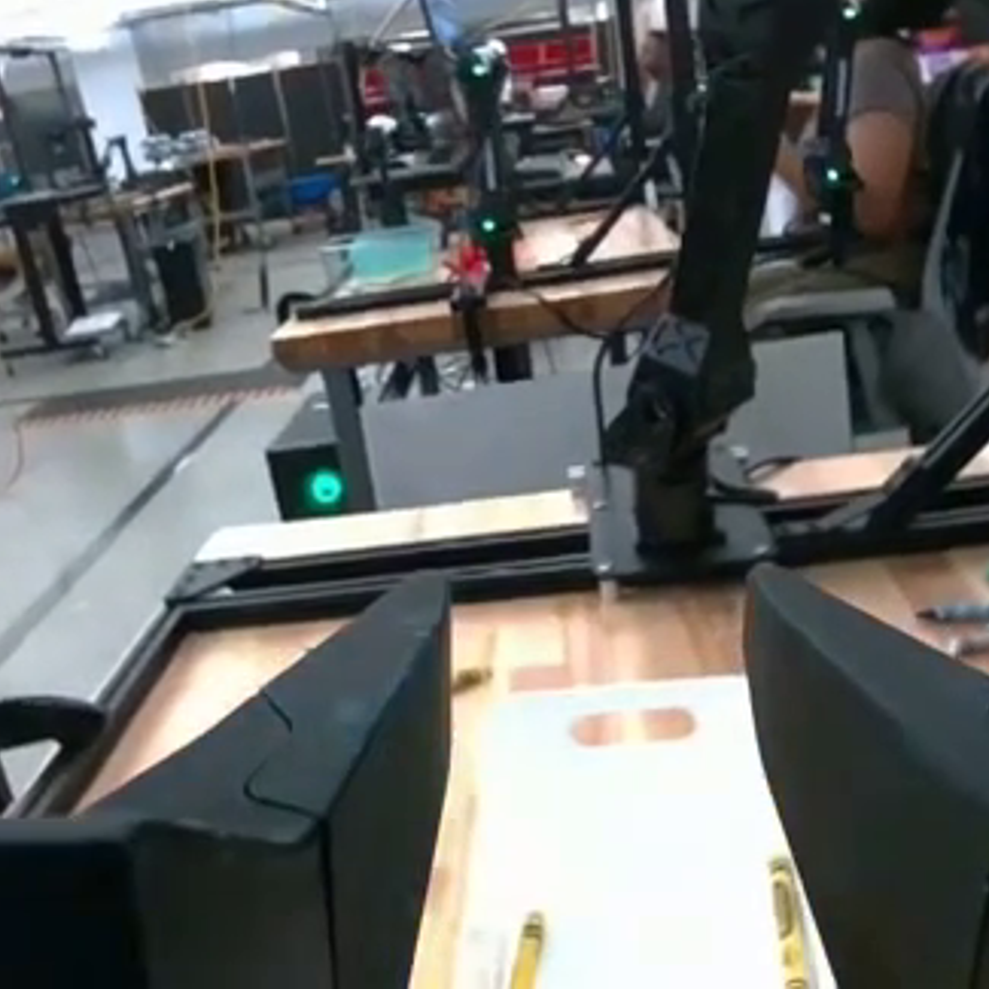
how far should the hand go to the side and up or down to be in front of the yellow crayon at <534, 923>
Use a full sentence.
To face the yellow crayon at <534, 923> head-on, the hand should translate 4 millimeters to the left and 283 millimeters down.
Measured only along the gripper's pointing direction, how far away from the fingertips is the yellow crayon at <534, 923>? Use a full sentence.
The approach depth from the fingertips to the yellow crayon at <534, 923> is about 234 millimeters.
